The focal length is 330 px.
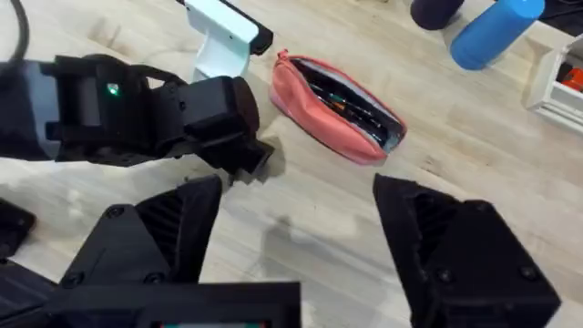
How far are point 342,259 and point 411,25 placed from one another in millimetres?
432

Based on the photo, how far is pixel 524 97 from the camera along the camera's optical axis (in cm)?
59.4

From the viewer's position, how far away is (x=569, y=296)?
1.752ft

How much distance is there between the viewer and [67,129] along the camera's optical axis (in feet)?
0.820

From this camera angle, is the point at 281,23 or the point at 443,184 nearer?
the point at 443,184

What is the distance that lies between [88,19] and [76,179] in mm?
279

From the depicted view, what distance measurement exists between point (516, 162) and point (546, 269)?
17.8cm

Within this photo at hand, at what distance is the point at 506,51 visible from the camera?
608 mm

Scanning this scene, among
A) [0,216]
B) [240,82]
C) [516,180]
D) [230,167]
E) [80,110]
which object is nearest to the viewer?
[80,110]

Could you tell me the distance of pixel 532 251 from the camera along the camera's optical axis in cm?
54.4

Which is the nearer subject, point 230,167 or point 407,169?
point 230,167

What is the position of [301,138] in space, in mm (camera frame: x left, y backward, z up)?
(-11, -558, 36)

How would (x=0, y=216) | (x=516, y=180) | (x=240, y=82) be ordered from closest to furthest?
(x=240, y=82) < (x=0, y=216) < (x=516, y=180)

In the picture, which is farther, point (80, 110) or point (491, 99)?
point (491, 99)

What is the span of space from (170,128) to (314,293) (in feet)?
1.132

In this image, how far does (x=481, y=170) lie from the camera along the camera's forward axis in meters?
0.565

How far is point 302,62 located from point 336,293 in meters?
0.356

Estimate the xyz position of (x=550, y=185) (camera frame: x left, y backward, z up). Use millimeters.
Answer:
(-434, -567, -44)

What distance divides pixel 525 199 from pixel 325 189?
338 millimetres

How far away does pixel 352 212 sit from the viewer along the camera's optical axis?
0.541m

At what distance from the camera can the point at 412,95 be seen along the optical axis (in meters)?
0.583

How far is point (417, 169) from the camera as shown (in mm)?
559

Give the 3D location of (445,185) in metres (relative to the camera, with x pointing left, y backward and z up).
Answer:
(-0.251, -0.557, -0.043)
